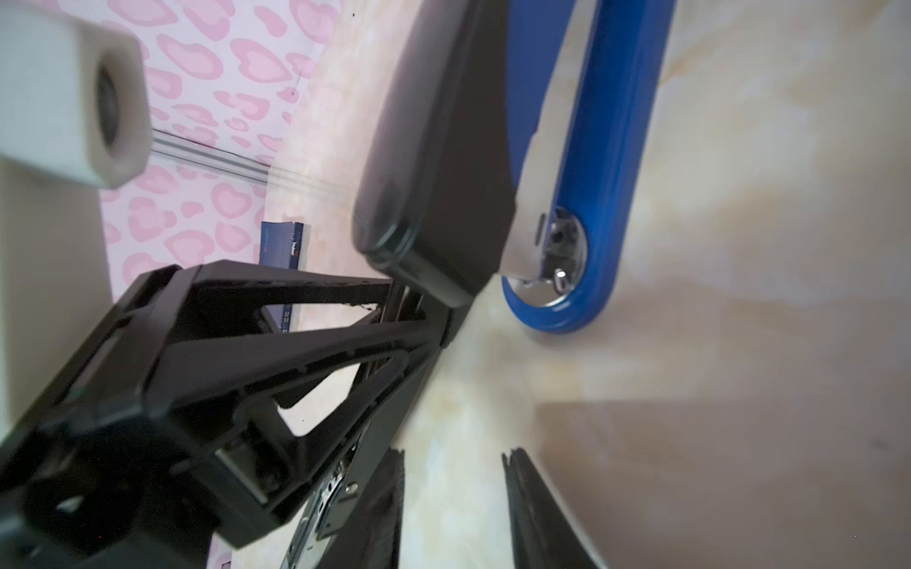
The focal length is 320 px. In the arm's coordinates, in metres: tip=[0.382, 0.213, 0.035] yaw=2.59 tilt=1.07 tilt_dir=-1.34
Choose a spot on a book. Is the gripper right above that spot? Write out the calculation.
Book: pixel (280, 235)
Spot straight below the gripper: (509, 451)
Gap right in the image ≈ -0.367 m
Gap up in the image ≈ 0.175 m
Image right, in the arm's axes = (cos(yaw), sin(yaw)) = (cos(2.59), sin(2.59)) = (-0.852, 0.524)
Image up, in the arm's axes = (-sin(yaw), cos(yaw)) = (-0.524, -0.852)
Move = gap right * image right + gap up * image up = -0.367 * (-0.852, 0.524) + 0.175 * (-0.524, -0.852) = (0.221, -0.341) m
Goal = tip + move = (0.382, 0.213) + (0.221, -0.341) = (0.603, -0.128) m
Distance to move = sqrt(0.221^2 + (-0.341)^2) = 0.406 m
Lined up (within 0.02 m)? 0.406 >= 0.02, so no
